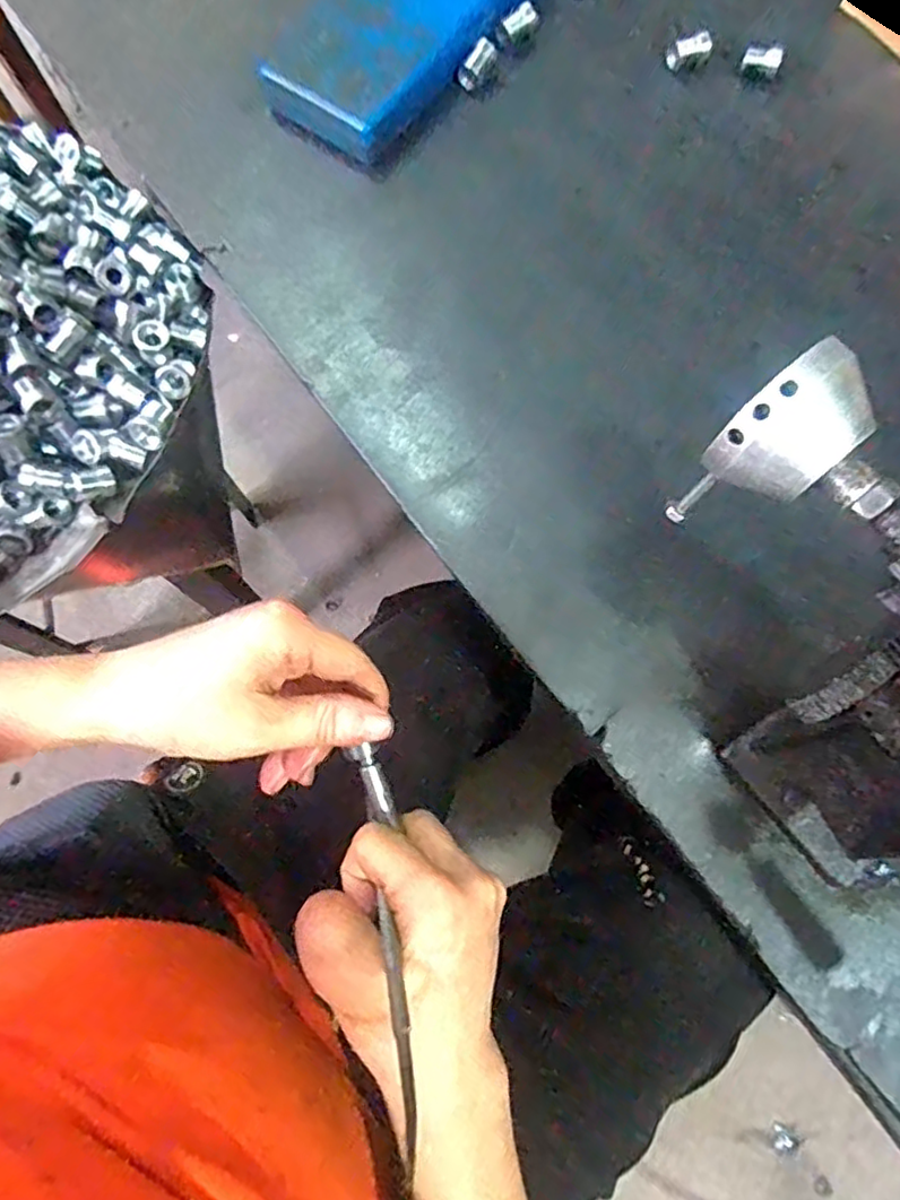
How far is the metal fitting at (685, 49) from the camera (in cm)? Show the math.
Opposite edges: (664, 60), (713, 43)
Real size ≈ 3.5 cm
Size in pixels = √((713 − 664)² + (60 − 43)²) = 52 px
Focal length ≈ 710 px
Depth = focal length × real size ÷ size in pixels = 710 × 3.5 ÷ 52 = 47.8 cm
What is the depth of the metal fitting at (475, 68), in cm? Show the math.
Opposite edges: (494, 44), (461, 88)
Real size ≈ 3.6 cm
Size in pixels = √((494 − 461)² + (88 − 44)²) = 55 px
Depth = focal length × real size ÷ size in pixels = 710 × 3.6 ÷ 55 = 46.5 cm
